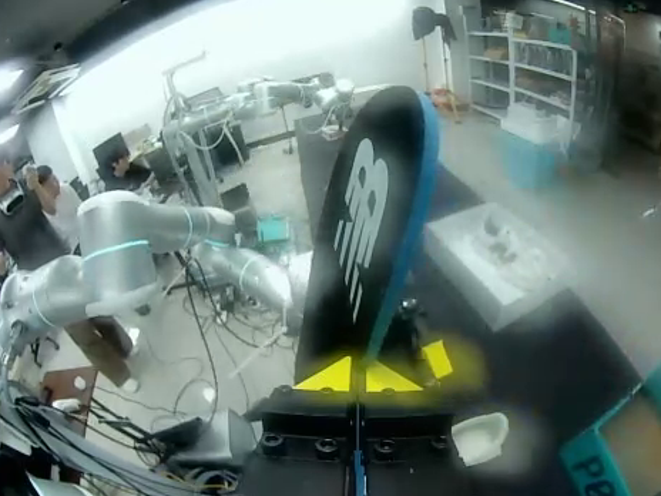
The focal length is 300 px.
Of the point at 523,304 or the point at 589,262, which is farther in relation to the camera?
the point at 589,262

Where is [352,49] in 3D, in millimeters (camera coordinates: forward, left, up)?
(3765, -252, 2954)

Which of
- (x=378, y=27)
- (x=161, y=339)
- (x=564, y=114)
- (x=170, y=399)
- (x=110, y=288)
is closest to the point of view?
(x=110, y=288)

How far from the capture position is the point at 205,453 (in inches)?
36.33

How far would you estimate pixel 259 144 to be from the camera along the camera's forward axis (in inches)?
189.36

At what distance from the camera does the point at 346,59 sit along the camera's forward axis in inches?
151.31

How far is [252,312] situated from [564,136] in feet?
11.73

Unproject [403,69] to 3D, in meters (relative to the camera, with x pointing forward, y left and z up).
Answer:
(4.074, -1.096, 2.854)

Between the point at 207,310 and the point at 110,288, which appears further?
the point at 207,310

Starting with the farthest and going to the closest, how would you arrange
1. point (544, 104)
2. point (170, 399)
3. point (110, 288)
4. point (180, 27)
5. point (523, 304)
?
point (180, 27) → point (544, 104) → point (170, 399) → point (523, 304) → point (110, 288)

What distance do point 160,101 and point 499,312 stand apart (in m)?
5.05

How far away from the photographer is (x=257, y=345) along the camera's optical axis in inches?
67.75

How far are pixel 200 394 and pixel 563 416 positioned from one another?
175.0cm

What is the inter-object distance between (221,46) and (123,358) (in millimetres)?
3995

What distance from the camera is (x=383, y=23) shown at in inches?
141.22

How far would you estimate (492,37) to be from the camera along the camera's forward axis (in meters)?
3.26

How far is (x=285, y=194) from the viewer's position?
323.1cm

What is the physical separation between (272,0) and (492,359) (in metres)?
4.70

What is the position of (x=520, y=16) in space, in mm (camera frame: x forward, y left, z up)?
(2404, -2334, 3026)

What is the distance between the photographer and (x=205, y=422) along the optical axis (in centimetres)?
103.6

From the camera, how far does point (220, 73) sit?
3.62m

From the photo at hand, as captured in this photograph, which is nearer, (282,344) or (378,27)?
(282,344)

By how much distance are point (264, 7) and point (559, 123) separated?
412.5 centimetres
